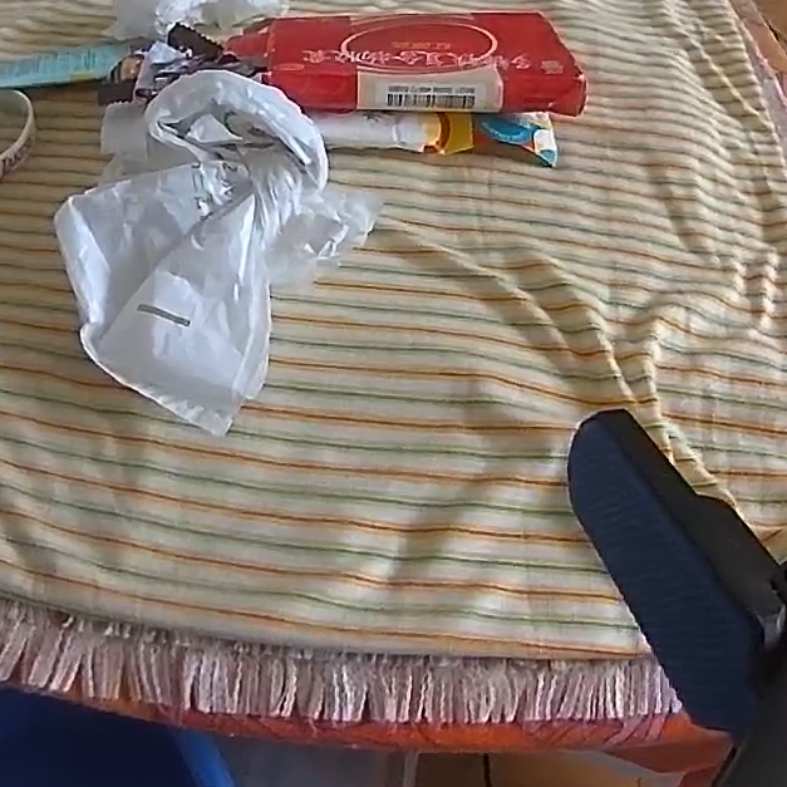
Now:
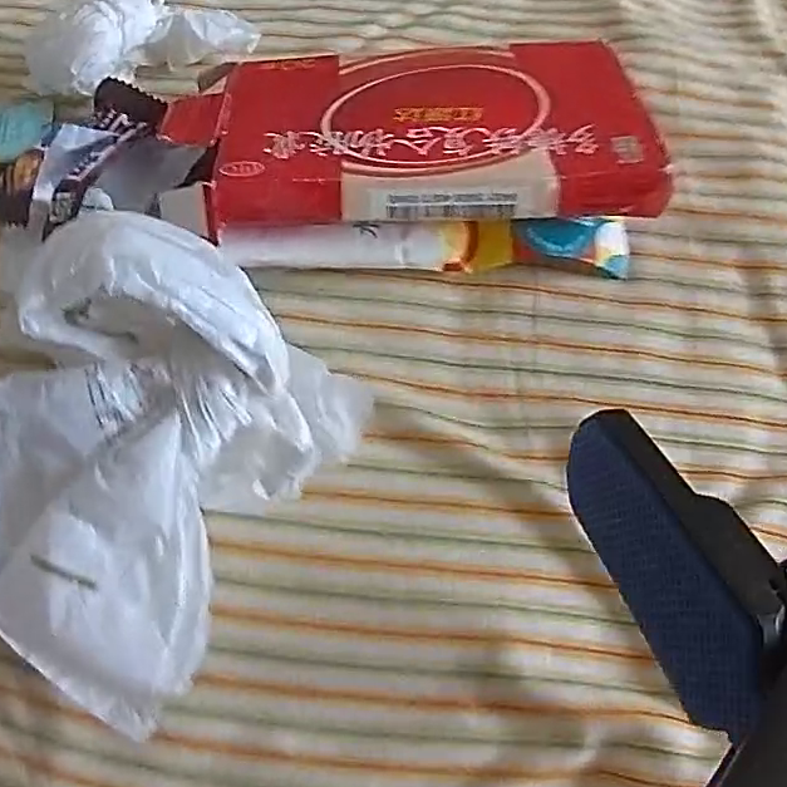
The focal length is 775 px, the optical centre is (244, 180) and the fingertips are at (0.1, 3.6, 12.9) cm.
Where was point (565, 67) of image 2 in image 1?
[511, 26]
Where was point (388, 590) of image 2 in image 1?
[396, 343]
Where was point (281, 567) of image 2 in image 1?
[317, 331]
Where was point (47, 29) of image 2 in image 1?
out of view
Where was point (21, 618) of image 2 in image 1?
[127, 354]
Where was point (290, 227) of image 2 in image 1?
[319, 113]
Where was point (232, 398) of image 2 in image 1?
[291, 186]
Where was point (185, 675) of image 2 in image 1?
[253, 387]
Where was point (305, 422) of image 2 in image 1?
[337, 211]
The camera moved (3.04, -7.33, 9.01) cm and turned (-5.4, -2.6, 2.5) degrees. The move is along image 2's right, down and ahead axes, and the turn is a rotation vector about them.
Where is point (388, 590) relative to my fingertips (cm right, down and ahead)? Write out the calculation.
In image 1: (396, 343)
Lens distortion: too large to triangulate
Depth ≈ 17.4 cm
Right of the camera ≈ 3.7 cm
Down from the camera ≈ 10.4 cm
Offset = (right, down, depth) - fingertips = (3.7, 10.4, 17.4) - (0.1, 3.6, 12.9) = (3.6, 6.8, 4.5) cm
Between the fingers? no
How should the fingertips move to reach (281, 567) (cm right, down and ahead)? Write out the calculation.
In image 1: (317, 331)
Lens distortion: too large to triangulate
Depth ≈ 18.2 cm
Right of the camera ≈ 1.0 cm
Down from the camera ≈ 10.0 cm
Offset = (right, down, depth) - fingertips = (1.0, 10.0, 18.2) - (0.1, 3.6, 12.9) = (0.9, 6.4, 5.3) cm
Between the fingers? no
